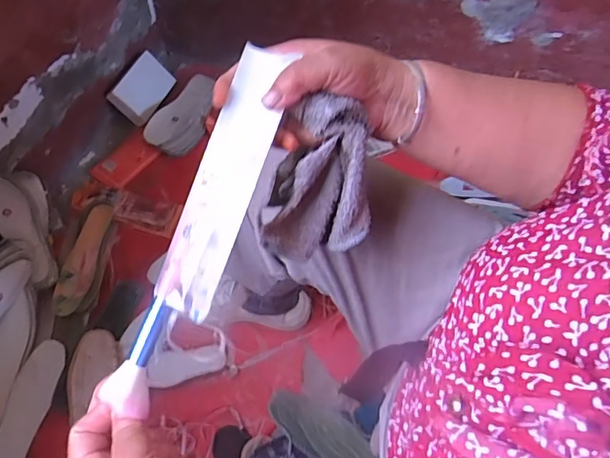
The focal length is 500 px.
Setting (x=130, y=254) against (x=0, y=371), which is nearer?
(x=0, y=371)

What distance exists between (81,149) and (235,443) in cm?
67.0

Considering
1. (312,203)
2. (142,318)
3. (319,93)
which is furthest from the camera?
(142,318)

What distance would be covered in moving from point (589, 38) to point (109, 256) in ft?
3.020

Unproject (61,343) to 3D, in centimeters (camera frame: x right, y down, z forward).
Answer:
(-41.0, 19.2, 81.0)

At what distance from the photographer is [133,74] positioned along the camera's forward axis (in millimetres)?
1034

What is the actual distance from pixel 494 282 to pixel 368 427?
560 mm

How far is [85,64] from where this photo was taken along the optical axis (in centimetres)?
93.2

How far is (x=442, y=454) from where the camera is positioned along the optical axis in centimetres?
30.2

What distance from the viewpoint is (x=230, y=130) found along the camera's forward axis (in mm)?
345

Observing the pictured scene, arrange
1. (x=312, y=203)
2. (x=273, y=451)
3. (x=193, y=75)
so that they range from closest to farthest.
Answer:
(x=312, y=203) → (x=273, y=451) → (x=193, y=75)

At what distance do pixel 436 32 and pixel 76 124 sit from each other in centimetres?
76.3

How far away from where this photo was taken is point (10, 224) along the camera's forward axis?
32.60 inches

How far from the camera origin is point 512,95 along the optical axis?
1.282ft

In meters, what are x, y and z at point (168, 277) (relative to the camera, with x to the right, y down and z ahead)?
(-0.093, 0.032, 0.331)

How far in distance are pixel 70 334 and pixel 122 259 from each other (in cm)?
15.5

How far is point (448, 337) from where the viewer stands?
13.50 inches

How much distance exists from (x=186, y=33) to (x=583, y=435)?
1165 millimetres

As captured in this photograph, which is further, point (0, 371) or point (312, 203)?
point (0, 371)

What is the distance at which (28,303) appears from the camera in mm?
823

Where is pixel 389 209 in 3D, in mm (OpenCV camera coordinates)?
(76, -20, 481)

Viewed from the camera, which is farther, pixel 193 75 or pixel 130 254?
pixel 193 75

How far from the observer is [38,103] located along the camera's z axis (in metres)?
0.836
